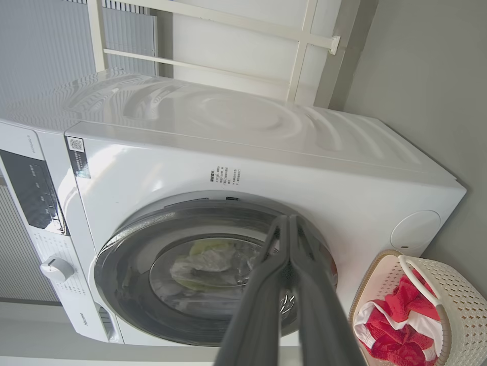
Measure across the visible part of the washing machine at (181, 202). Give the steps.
Real size ≈ 79.4 cm
Endpoints: (32, 242), (408, 142)
Size in pixels = sqrt((408 - 32)^2 + (242 - 142)^2) = 389 px
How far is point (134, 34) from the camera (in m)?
0.891
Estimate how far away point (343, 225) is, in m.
0.452
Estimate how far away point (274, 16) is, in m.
0.914
